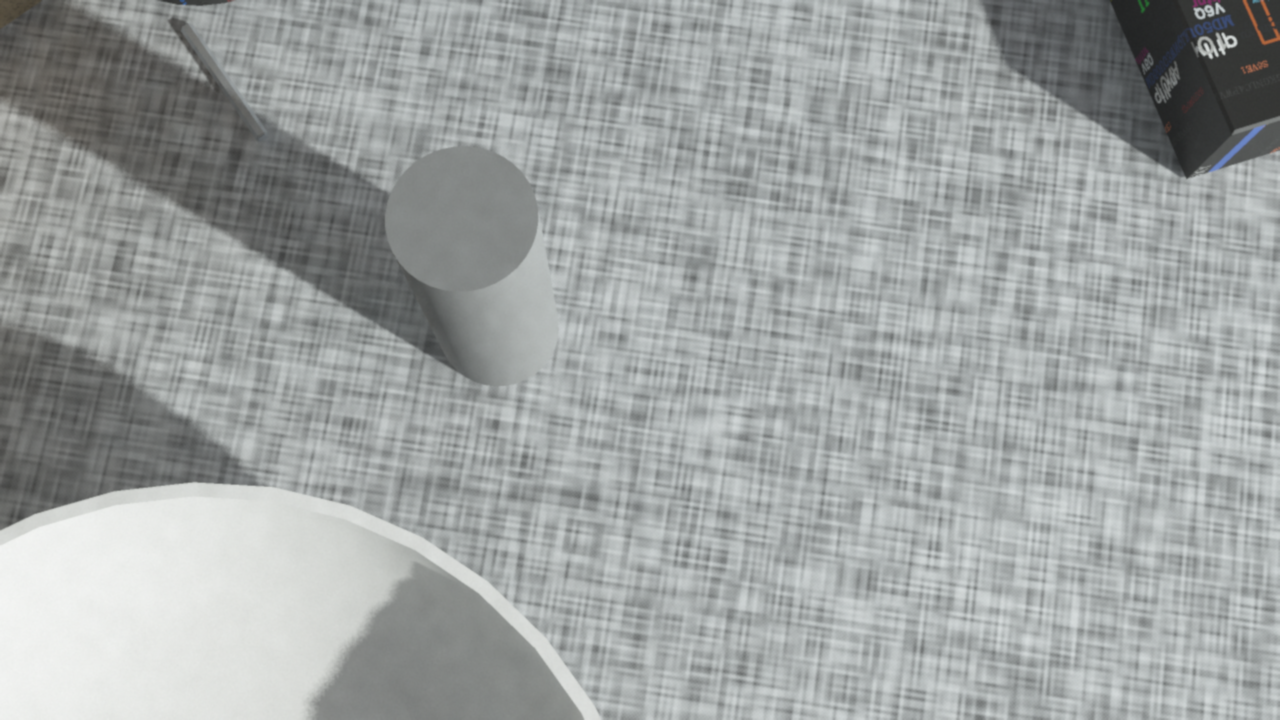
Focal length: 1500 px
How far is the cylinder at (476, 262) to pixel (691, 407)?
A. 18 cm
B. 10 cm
B

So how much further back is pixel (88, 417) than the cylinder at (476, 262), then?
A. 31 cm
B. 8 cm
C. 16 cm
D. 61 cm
B

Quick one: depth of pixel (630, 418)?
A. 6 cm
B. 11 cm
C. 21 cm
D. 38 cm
D

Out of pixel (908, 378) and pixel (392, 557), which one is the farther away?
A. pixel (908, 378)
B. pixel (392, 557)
A

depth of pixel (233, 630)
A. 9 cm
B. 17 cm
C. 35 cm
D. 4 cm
C

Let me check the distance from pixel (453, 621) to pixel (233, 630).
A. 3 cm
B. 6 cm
B

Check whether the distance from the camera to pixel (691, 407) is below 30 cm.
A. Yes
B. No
B

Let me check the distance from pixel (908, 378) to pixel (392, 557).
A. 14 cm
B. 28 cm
A

